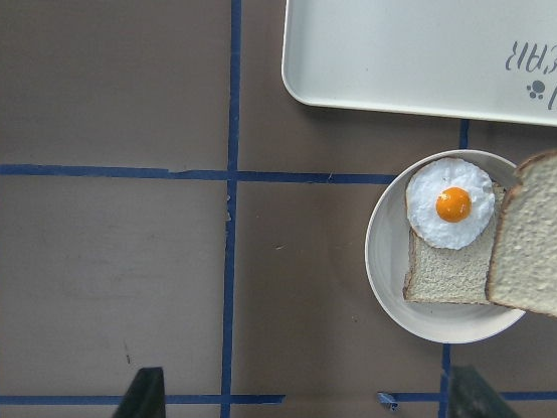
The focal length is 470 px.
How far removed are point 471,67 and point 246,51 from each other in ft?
0.755

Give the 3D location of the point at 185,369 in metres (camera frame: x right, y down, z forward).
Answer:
(-0.098, 0.168, 0.487)

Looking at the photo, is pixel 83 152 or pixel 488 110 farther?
pixel 488 110

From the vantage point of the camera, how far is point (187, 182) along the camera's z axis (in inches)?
18.46

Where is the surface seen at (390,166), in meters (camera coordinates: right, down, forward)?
(0.116, -0.044, 0.487)

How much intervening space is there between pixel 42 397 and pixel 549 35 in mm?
645

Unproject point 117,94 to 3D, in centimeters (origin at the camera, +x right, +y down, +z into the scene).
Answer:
(-15.8, -11.2, 45.4)

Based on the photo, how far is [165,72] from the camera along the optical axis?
0.456m

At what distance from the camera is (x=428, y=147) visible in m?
0.489

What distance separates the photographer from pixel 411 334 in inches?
19.98

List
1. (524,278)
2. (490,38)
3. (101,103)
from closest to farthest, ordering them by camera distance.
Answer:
(524,278) < (101,103) < (490,38)

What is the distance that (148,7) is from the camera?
44.9 centimetres

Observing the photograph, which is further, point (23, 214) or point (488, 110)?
point (488, 110)

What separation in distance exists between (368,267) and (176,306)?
0.657 ft

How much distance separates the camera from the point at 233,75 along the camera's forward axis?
46.3cm

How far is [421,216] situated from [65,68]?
1.236 feet

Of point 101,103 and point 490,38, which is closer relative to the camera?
point 101,103

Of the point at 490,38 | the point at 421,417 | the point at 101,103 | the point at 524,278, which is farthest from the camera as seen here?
the point at 421,417

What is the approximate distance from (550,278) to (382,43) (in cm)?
26.9

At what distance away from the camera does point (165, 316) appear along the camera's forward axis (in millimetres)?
480

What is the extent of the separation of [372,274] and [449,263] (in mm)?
84

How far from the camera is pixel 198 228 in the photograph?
474 mm

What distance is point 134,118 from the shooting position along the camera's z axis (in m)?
0.458
